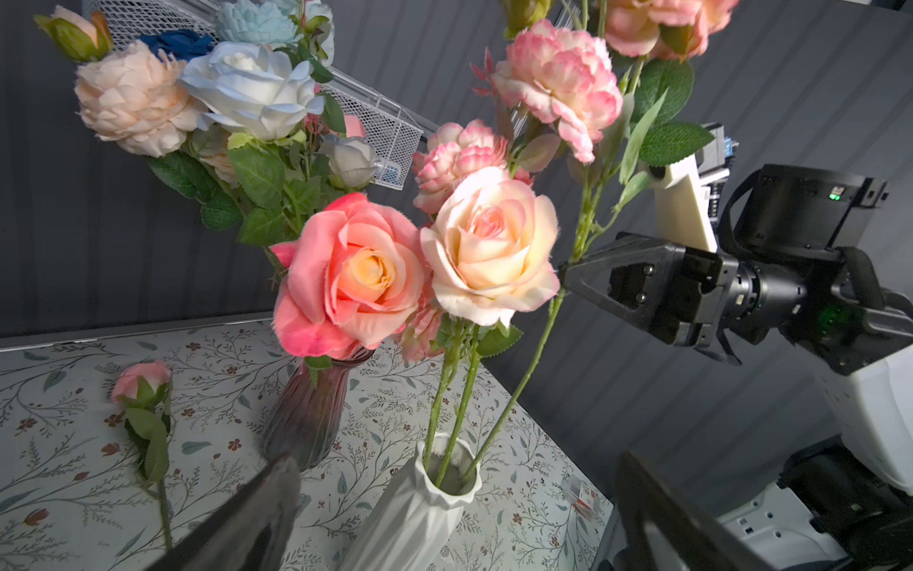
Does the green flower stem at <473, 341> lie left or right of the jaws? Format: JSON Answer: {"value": "right"}
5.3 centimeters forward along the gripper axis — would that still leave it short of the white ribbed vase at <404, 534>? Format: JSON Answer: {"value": true}
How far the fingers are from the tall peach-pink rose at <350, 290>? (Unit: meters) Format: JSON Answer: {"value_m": 0.097}
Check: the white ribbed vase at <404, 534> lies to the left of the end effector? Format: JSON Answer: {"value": true}
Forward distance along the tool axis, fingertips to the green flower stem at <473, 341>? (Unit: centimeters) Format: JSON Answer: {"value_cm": 13.5}
